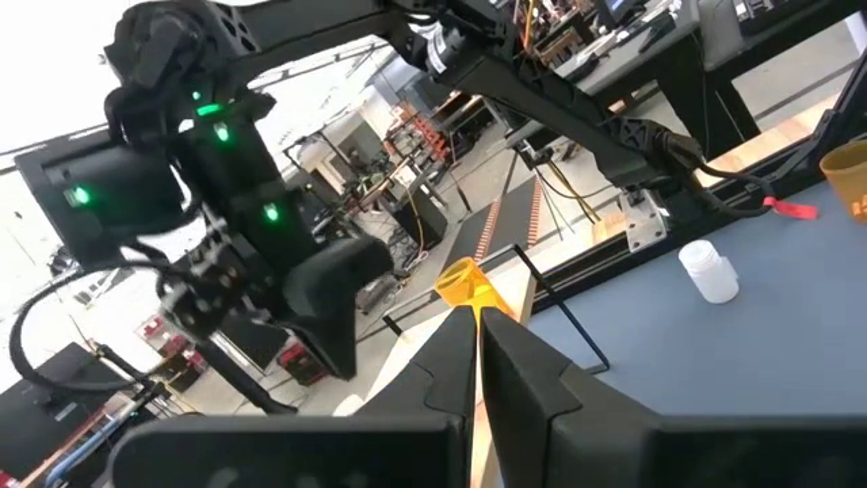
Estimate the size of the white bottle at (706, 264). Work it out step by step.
Physical size ≈ 6.8 cm
Endpoints: (692, 242), (730, 299)
Size in pixels = sqrt((730 - 692)^2 + (299 - 242)^2) = 69 px
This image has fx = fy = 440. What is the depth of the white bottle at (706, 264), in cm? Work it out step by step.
Depth = focal length * physical size / size in pixels = 440 * 6.8 / 69 = 43.4 cm
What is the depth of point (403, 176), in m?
4.312
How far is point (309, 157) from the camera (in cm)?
408.1
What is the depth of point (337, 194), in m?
4.072
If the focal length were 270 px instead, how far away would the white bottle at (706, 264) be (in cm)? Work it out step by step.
Depth = focal length * physical size / size in pixels = 270 * 6.8 / 69 = 26.6 cm
